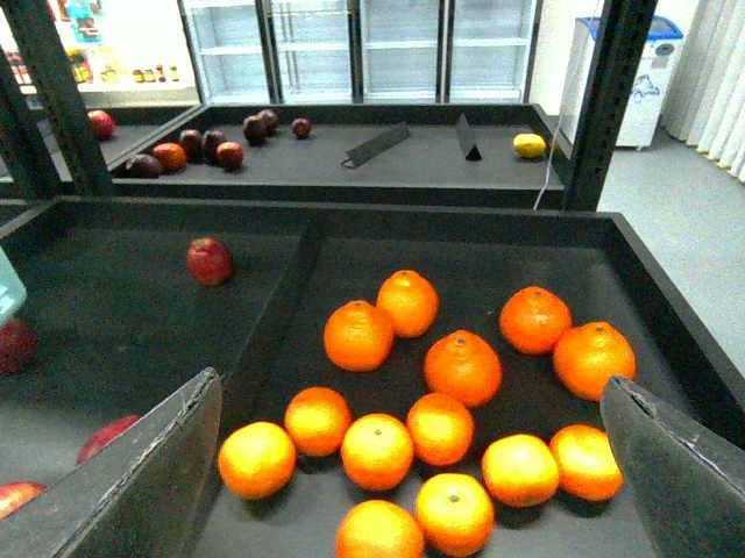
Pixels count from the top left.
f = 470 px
Question: Exceeds 12 cm in width: one of the oranges? Write 1 for yes and 0 for no.
Answer: 0

